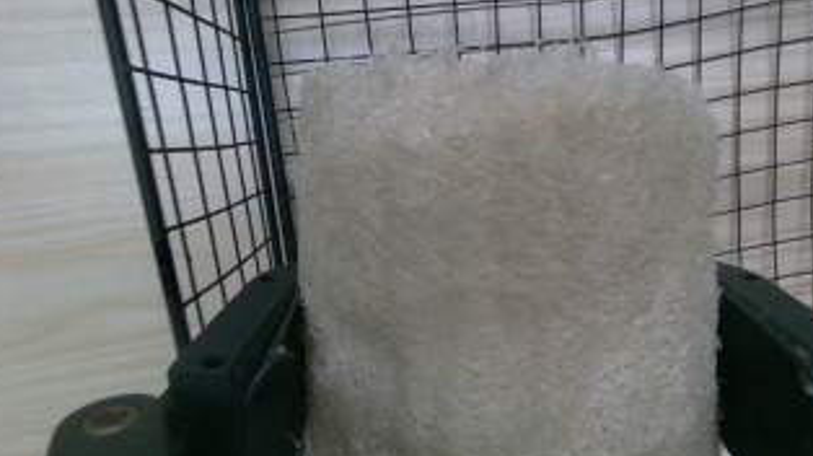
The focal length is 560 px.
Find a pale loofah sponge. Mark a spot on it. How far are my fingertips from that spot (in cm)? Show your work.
Where the fingertips would meet: at (499, 294), depth ~ 11.2 cm
Pale loofah sponge: at (506, 268), depth ~ 6.7 cm
Ahead = object depth - fingertip depth = 6.7 - 11.2 = -4.5 cm
Right of the fingertips ~ -0.3 cm
Down from the fingertips ~ -0.6 cm
Straight-line distance = sqrt(ahead**2 + right**2 + down**2) = sqrt((-4.5)**2 + (-0.3)**2 + (-0.6)**2) = 4.5 cm
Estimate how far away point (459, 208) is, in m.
0.065
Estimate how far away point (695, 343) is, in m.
0.074
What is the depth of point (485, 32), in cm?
17.1
